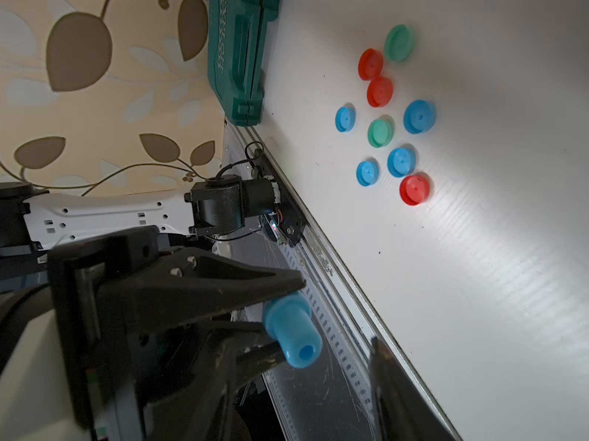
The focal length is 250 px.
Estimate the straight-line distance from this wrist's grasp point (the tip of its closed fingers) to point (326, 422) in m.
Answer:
0.46

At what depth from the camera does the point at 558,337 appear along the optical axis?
157mm

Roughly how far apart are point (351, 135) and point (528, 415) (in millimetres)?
265

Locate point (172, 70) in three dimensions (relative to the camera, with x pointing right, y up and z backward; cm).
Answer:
(-25.6, 29.7, -52.3)

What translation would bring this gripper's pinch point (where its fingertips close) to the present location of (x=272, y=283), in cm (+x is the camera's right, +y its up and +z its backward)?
(-1.5, 1.8, -3.7)

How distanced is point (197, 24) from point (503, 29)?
20.72 inches

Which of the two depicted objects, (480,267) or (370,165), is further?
(370,165)

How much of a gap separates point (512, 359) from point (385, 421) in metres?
0.17

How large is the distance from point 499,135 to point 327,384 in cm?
41.2

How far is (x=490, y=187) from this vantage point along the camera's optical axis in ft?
0.57

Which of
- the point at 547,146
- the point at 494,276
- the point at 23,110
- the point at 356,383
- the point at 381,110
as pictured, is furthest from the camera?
the point at 23,110

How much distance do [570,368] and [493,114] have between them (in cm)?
16.2

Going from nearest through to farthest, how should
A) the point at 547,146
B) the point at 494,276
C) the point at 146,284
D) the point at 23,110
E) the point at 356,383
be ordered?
the point at 146,284, the point at 547,146, the point at 494,276, the point at 356,383, the point at 23,110

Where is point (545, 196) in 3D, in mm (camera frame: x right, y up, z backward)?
(157, 14, -149)

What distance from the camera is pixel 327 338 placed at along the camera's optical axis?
391 mm

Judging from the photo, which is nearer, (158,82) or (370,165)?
(370,165)

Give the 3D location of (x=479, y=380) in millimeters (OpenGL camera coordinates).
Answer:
(156, -125, -205)

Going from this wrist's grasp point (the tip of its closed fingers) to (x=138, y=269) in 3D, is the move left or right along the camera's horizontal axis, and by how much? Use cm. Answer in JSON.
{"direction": "left", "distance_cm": 8.3}

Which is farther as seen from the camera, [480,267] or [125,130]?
[125,130]

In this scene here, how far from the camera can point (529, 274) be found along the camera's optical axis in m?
0.16

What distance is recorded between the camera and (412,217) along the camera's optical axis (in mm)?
229

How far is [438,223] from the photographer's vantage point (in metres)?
0.21

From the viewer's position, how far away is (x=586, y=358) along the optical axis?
0.15 metres

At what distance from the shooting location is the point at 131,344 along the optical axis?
116 millimetres

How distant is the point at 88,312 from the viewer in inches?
4.47

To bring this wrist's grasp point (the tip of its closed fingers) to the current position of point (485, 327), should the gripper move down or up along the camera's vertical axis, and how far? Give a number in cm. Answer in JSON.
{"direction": "down", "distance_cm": 3.1}
